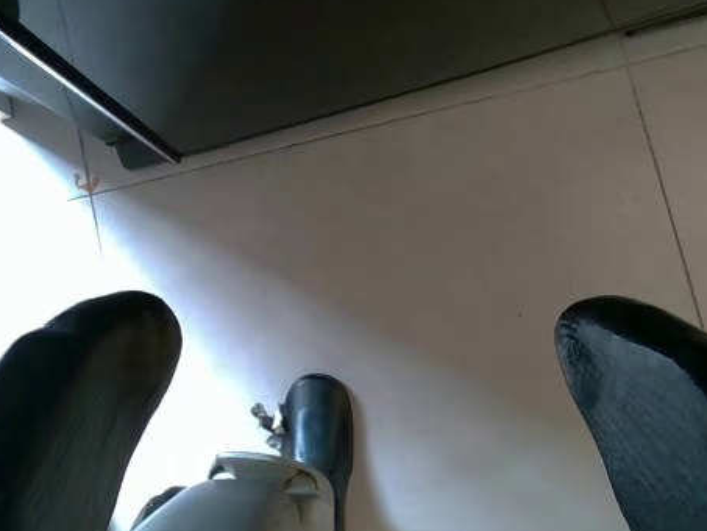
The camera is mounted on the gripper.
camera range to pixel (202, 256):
0.678 metres
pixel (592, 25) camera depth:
0.574 metres
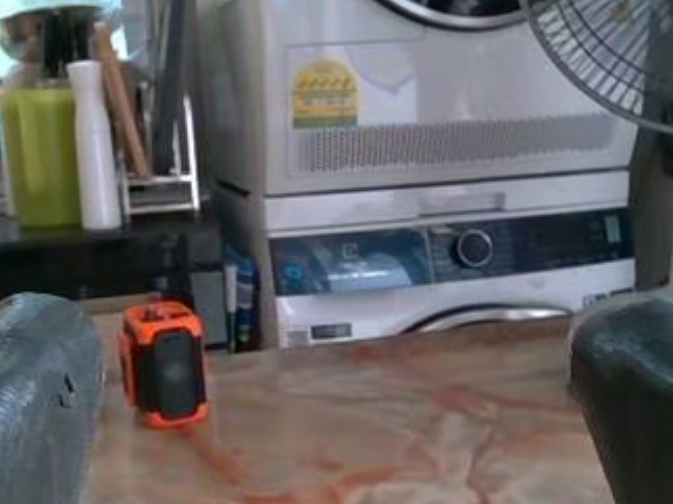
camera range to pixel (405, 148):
1.127 metres
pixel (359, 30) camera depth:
1.084 metres
